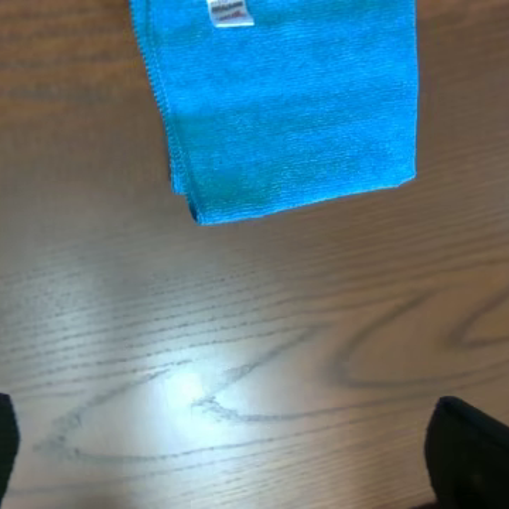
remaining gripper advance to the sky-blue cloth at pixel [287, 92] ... 21cm
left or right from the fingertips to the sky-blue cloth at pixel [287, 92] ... right
